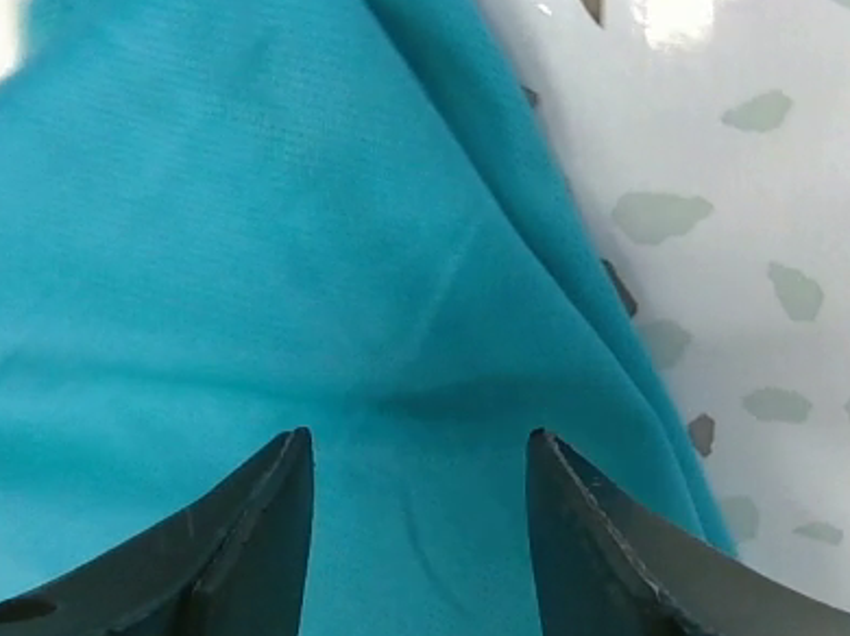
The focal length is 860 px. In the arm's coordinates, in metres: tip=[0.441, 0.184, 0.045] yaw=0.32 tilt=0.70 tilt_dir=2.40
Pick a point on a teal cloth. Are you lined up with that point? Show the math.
Teal cloth: at (256, 201)
Spot straight below the gripper: (455, 418)
Gap right in the image: about -0.037 m
Gap up in the image: about 0.041 m
Image right, in the arm's axes = (cos(yaw), sin(yaw)) = (cos(0.32), sin(0.32)) = (0.949, 0.315)
Image up, in the arm's axes = (-sin(yaw), cos(yaw)) = (-0.315, 0.949)
Move = gap right * image right + gap up * image up = -0.037 * (0.949, 0.315) + 0.041 * (-0.315, 0.949) = (-0.048, 0.027) m
New position = tip + move = (0.441, 0.184) + (-0.048, 0.027) = (0.393, 0.211) m
Distance to move = sqrt((-0.048)^2 + 0.027^2) = 0.055 m
Lined up (within 0.02 m)? 0.055 >= 0.02, so no
